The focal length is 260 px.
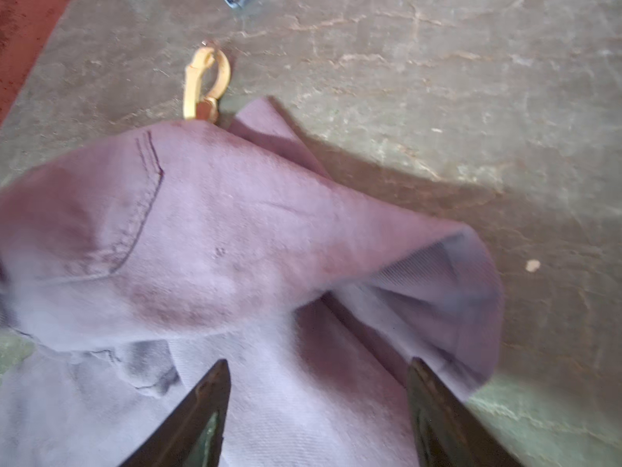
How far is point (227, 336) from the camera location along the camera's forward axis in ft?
0.519

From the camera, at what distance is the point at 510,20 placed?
0.592 ft

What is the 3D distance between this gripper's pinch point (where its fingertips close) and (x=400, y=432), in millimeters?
63

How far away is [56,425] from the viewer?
0.758 ft

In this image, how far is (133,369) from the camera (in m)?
0.183

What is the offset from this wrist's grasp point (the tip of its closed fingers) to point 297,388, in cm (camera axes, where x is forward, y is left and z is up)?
(4.3, 0.7, -2.7)

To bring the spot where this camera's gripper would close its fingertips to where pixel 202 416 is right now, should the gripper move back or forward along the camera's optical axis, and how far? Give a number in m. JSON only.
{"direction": "back", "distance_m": 0.020}

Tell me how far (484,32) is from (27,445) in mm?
489

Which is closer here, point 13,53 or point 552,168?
point 552,168

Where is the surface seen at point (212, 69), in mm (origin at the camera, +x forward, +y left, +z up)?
(269, 102, 159)

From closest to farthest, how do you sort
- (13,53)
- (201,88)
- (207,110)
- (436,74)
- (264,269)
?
1. (264,269)
2. (436,74)
3. (207,110)
4. (201,88)
5. (13,53)

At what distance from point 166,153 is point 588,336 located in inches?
10.47

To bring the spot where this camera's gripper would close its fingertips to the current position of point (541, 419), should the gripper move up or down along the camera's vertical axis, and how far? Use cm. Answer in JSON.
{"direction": "down", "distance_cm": 4.0}

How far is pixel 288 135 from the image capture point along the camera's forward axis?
20.3 centimetres

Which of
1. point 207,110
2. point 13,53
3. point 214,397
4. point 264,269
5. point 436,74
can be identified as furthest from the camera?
point 13,53

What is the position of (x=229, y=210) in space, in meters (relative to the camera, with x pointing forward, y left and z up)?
(0.155, 0.048, 0.013)

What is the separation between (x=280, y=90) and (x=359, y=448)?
24.6cm

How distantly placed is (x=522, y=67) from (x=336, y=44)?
0.141 m

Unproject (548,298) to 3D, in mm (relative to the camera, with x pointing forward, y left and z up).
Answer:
(142, -130, -33)

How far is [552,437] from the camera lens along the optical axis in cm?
13.0

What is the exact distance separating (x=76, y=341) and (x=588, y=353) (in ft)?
0.917

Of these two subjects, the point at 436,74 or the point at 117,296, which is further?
the point at 436,74

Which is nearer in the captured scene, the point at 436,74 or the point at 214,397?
the point at 214,397

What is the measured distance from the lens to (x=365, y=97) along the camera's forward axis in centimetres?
20.5

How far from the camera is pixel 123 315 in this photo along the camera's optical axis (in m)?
0.146

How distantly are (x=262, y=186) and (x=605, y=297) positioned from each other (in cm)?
19.2

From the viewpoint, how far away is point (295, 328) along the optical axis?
0.480 feet
